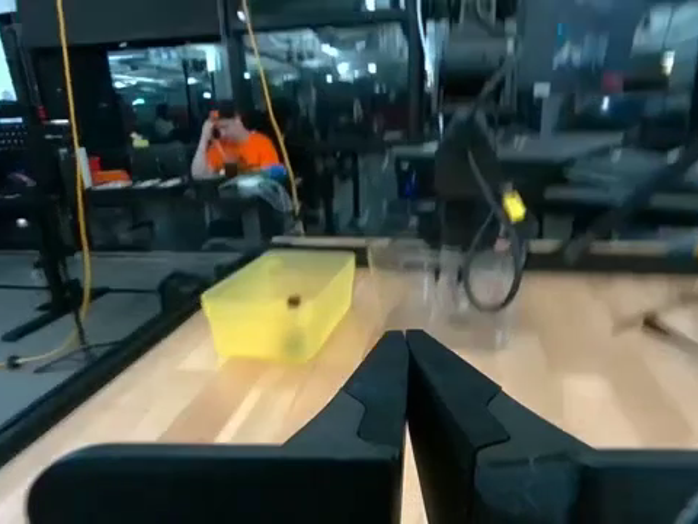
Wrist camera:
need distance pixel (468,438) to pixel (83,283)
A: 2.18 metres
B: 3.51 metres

B

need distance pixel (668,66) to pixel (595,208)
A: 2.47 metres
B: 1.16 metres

A

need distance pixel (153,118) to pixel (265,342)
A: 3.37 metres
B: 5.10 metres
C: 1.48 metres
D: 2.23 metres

A

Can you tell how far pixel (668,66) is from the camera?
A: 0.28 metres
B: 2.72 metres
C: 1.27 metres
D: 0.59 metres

B

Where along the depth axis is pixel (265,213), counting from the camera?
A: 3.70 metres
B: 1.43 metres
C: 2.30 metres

C

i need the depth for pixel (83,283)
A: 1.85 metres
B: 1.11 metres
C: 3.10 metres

C

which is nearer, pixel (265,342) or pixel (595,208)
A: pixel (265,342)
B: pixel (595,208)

A

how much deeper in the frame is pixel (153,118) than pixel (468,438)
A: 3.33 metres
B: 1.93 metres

A

